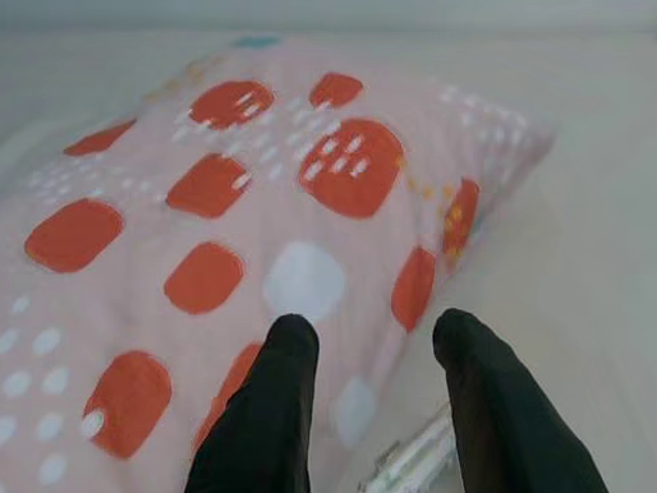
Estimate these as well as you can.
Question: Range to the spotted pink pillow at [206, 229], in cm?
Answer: 31 cm

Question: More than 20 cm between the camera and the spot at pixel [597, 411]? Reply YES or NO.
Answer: YES

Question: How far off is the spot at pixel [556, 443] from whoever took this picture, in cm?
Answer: 7 cm

